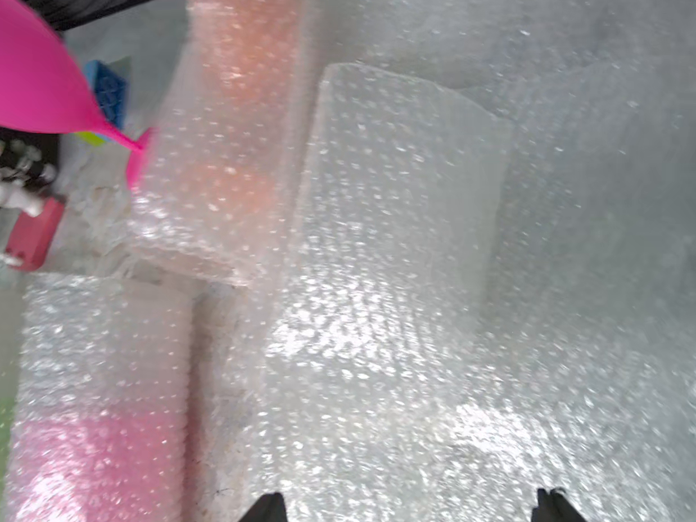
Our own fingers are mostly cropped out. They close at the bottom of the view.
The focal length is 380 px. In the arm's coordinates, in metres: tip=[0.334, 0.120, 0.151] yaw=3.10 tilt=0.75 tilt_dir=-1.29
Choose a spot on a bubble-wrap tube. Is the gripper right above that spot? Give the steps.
Bubble-wrap tube: at (213, 200)
Spot straight below the gripper: (466, 449)
Gap right in the picture ≈ -0.141 m
Gap up in the picture ≈ 0.136 m
Picture right, in the arm's axes = (cos(yaw), sin(yaw)) = (cos(3.10), sin(3.10)) = (-0.999, 0.042)
Picture up, in the arm's axes = (-sin(yaw), cos(yaw)) = (-0.042, -0.999)
Move = gap right × picture right + gap up × picture up = -0.141 × (-0.999, 0.042) + 0.136 × (-0.042, -0.999) = (0.135, -0.142) m
Target = tip + move = (0.334, 0.120) + (0.135, -0.142) = (0.469, -0.022) m
Length of the move = √(0.135² + (-0.142)²) = 0.196 m
Lined up (within 0.02 m)? 0.196 ≥ 0.02, so no
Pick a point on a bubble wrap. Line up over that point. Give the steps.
Bubble wrap: at (94, 477)
Spot straight below the gripper: (466, 449)
Gap right in the picture ≈ -0.219 m
Gap up in the picture ≈ -0.018 m
Picture right, in the arm's axes = (cos(yaw), sin(yaw)) = (cos(3.10), sin(3.10)) = (-0.999, 0.042)
Picture up, in the arm's axes = (-sin(yaw), cos(yaw)) = (-0.042, -0.999)
Move = gap right × picture right + gap up × picture up = -0.219 × (-0.999, 0.042) + (-0.018) × (-0.042, -0.999) = (0.220, 0.009) m
Target = tip + move = (0.334, 0.120) + (0.220, 0.009) = (0.554, 0.129) m
Length of the move = √(0.220² + 0.009²) = 0.220 m
Lined up before the move (within 0.02 m)? 0.220 ≥ 0.02, so no
